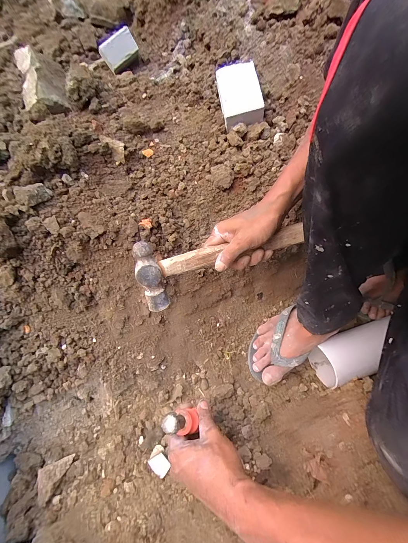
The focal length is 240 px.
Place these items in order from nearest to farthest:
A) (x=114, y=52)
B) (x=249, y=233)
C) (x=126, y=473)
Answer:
(x=249, y=233)
(x=126, y=473)
(x=114, y=52)

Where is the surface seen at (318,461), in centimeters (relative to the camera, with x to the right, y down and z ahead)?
(16.4, 27.3, 34.5)

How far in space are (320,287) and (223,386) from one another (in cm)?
27.4

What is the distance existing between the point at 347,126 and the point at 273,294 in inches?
14.52

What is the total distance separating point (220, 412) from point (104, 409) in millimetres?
219

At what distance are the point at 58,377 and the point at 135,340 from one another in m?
0.156

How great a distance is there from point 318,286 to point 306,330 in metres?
0.150

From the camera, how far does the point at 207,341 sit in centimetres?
48.3

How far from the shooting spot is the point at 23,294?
16.31 inches

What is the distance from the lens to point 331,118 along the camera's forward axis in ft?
0.582

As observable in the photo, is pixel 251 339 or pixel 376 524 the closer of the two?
pixel 376 524

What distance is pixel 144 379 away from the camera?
47.0 cm

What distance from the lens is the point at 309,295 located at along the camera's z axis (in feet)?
1.146

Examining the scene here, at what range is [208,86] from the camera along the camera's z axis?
0.476m

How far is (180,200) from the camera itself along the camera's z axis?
1.458 feet

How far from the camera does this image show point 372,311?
511 mm

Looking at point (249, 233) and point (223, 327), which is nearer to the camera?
point (249, 233)

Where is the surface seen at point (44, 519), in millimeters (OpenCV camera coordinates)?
(-259, 401, 390)

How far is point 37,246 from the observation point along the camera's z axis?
0.398 metres

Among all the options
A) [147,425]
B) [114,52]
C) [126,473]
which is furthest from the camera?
[114,52]

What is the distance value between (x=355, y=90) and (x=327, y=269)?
0.189 meters

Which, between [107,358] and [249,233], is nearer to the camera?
[249,233]

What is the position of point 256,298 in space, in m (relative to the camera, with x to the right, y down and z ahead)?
(0.108, 0.056, 0.497)
